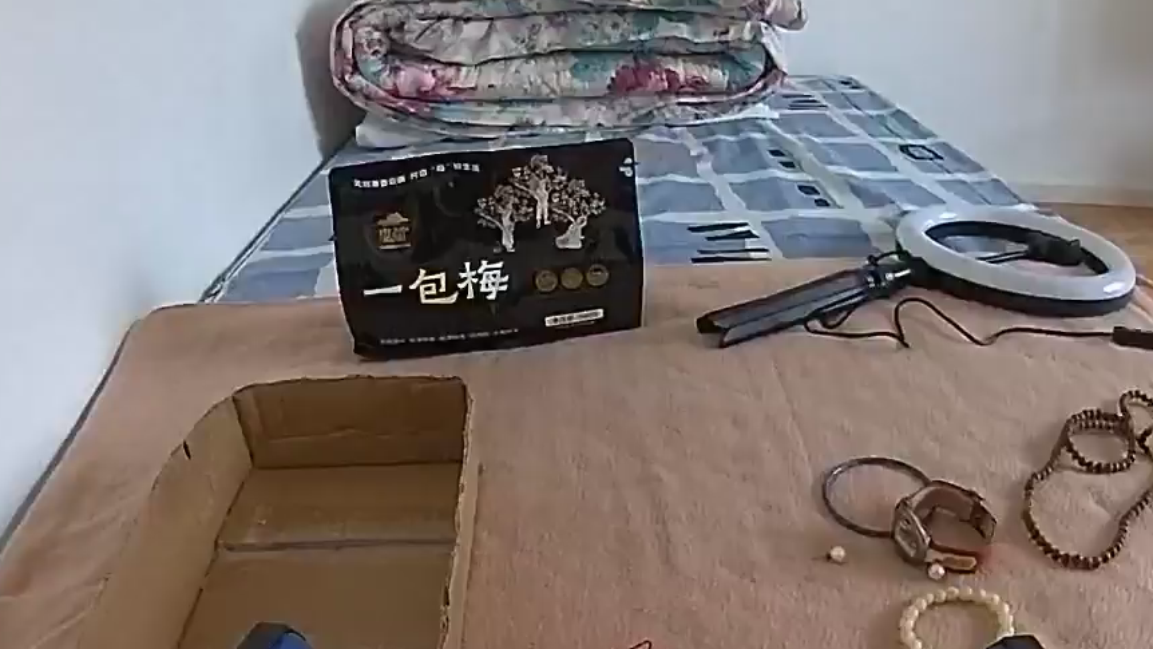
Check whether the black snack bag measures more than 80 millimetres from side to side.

yep

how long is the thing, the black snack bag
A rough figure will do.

235 millimetres

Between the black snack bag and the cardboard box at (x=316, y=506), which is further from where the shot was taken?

the black snack bag

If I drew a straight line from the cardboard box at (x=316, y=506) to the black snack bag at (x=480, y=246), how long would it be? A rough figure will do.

243 millimetres

